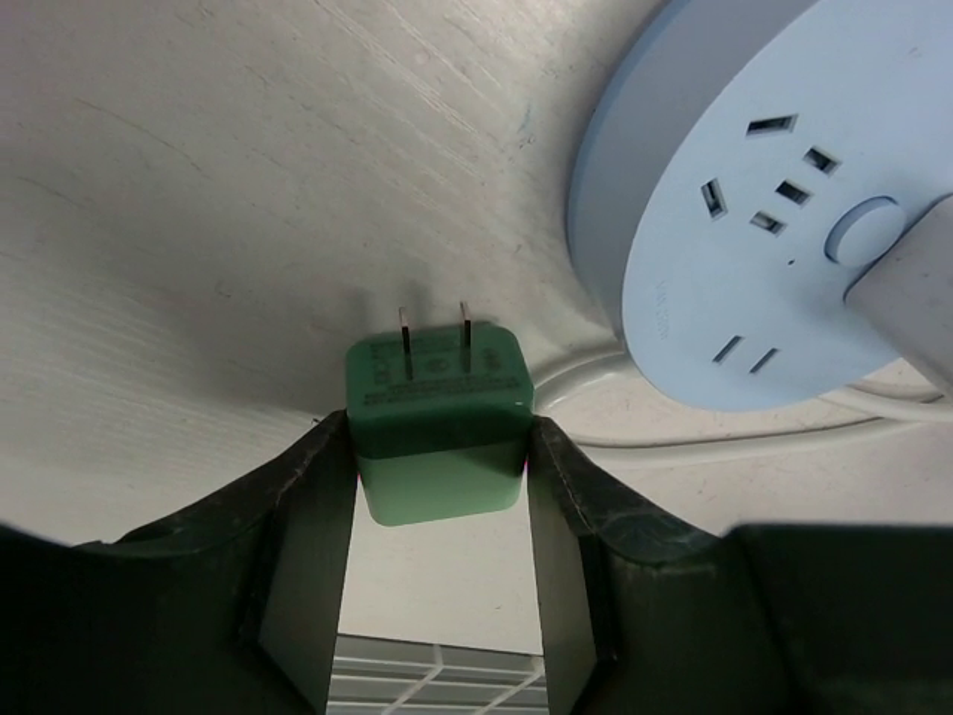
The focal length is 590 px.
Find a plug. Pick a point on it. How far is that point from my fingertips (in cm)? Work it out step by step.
Where the fingertips would meet: pixel (444, 429), depth ≈ 14.9 cm
Plug: pixel (441, 395), depth ≈ 12.6 cm
Forward = object depth − fingertip depth = 12.6 − 14.9 = -2.3 cm
Right of the fingertips ≈ 0.0 cm
Down from the fingertips ≈ -1.0 cm
Straight-line distance = √(forward² + right² + down²) = √((-2.3)² + 0.0² + (-1.0)²) = 2.5 cm
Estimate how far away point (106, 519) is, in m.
0.163
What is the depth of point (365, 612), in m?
0.234
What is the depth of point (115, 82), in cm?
9.3
